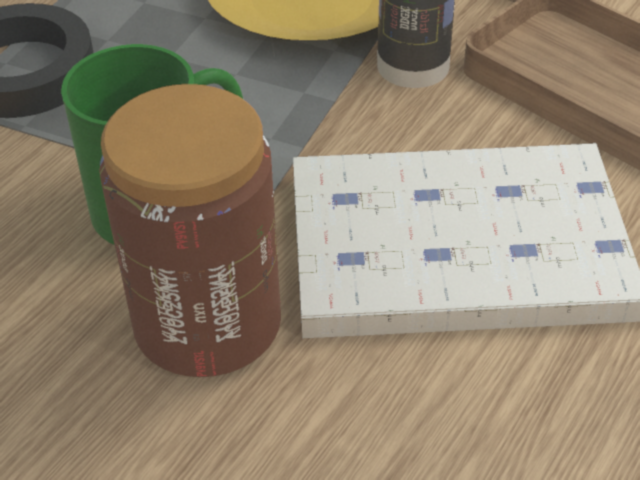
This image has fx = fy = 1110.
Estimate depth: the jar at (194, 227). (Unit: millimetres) 547 millimetres
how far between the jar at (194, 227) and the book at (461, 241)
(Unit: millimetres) 205 millimetres
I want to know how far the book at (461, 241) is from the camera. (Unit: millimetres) 687 millimetres
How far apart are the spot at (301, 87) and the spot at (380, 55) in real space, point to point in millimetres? 64 millimetres
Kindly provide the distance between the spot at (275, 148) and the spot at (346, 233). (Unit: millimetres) 114 millimetres
